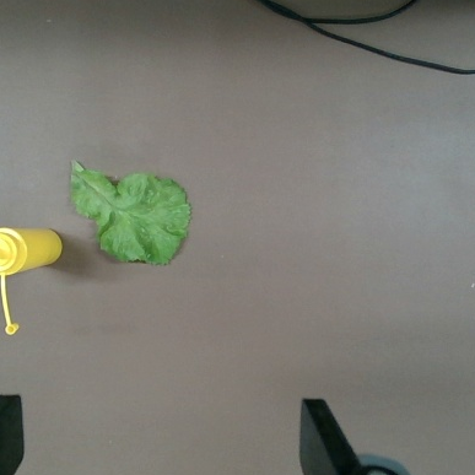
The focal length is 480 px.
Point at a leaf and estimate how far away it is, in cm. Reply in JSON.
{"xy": [140, 215], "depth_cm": 59.9}
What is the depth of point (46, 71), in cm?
60.5
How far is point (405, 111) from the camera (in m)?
0.606
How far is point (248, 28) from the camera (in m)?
0.604
